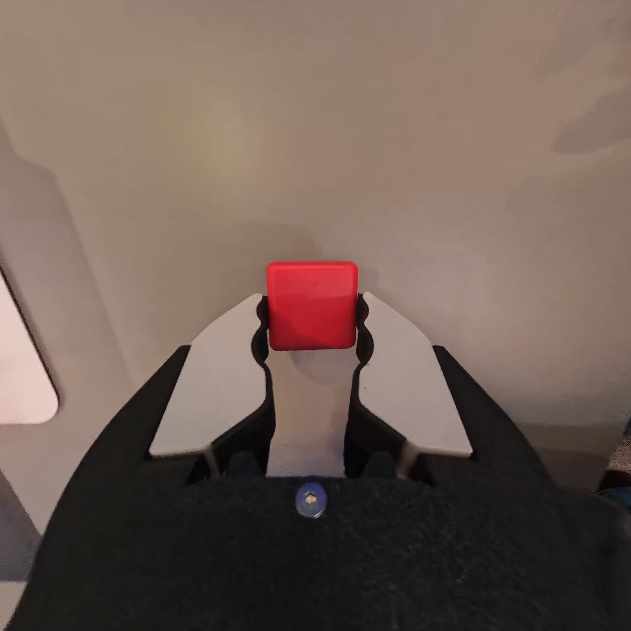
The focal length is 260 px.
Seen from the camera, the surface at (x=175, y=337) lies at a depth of 206 mm.
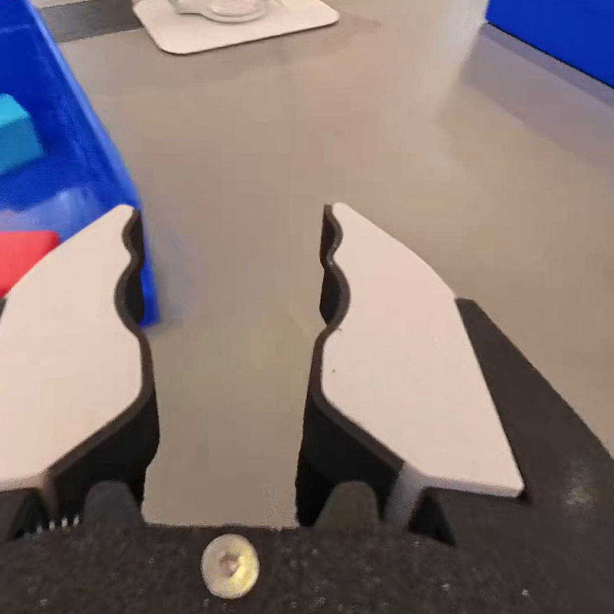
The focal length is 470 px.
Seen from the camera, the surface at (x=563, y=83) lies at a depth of 471 mm.
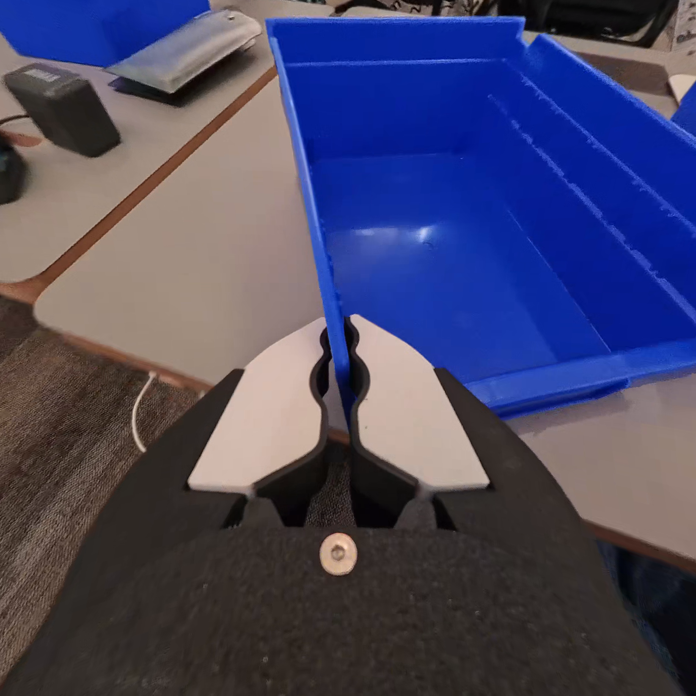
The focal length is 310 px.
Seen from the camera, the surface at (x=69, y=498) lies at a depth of 782 mm.
